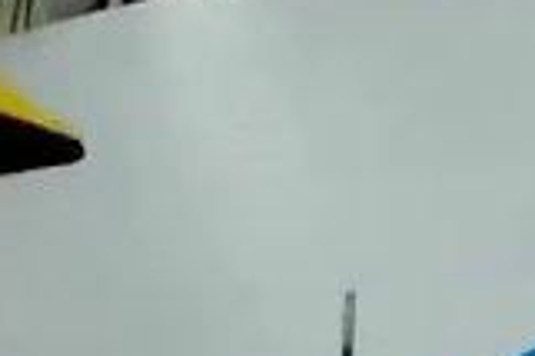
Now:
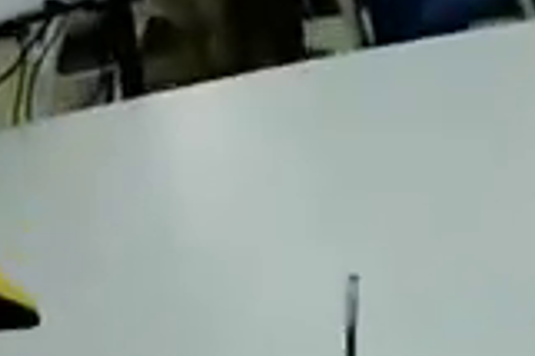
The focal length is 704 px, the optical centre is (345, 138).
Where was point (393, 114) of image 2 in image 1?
[406, 10]
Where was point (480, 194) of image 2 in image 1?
[500, 83]
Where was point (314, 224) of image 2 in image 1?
[334, 111]
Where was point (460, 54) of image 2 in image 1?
out of view
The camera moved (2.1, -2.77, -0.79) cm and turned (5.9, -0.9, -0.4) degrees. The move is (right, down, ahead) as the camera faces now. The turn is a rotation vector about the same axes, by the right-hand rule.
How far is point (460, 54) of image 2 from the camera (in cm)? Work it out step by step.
Same point in image 1: out of view, so can't triangulate
Depth by eye ≈ 78.5 cm
